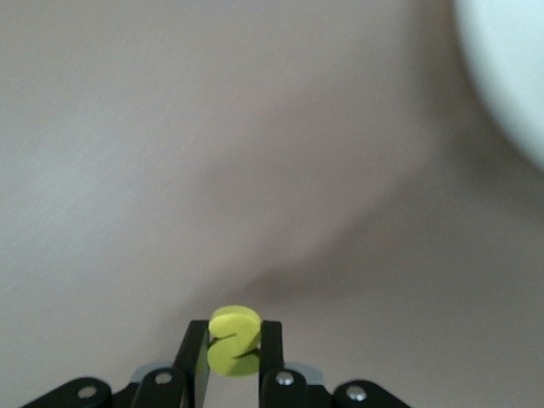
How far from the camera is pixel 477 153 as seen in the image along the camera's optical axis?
0.683ft

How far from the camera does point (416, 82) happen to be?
0.20m

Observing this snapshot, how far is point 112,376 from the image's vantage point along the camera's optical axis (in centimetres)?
21.2

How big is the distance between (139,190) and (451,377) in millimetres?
185

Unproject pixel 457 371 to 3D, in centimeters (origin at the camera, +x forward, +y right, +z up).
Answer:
(22.2, 9.6, -8.7)

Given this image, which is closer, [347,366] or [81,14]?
[81,14]

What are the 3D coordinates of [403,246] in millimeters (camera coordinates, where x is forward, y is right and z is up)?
(213, 65, -21)

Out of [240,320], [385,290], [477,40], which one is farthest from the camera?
[385,290]

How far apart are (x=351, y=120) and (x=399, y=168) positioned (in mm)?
33

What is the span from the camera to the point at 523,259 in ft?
0.71

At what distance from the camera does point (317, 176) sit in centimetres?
20.6

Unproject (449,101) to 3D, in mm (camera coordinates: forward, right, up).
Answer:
(205, 86, 50)

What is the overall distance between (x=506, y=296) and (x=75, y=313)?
0.22 meters

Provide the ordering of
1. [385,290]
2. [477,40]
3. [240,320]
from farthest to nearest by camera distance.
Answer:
1. [385,290]
2. [477,40]
3. [240,320]

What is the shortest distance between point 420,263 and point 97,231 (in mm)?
160

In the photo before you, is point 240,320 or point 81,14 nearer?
point 240,320

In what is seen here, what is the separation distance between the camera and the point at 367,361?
8.61 inches

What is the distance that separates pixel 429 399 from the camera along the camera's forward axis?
22.3 cm

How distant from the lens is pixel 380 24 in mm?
199

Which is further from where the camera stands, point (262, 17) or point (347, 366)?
point (347, 366)

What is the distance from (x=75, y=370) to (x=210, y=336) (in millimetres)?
98

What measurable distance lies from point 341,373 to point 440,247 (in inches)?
3.20

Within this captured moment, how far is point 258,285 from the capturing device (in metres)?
0.21
